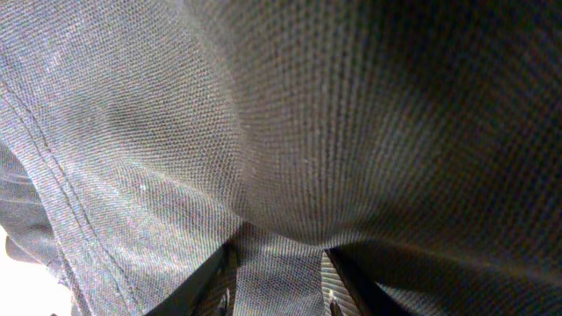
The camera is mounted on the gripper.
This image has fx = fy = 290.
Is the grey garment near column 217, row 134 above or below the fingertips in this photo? Above.
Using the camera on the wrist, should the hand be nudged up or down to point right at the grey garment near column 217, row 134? Up.
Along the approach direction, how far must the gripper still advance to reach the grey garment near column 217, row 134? Approximately 0.2 inches.
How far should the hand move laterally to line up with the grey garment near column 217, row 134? Left: 0.7 inches.
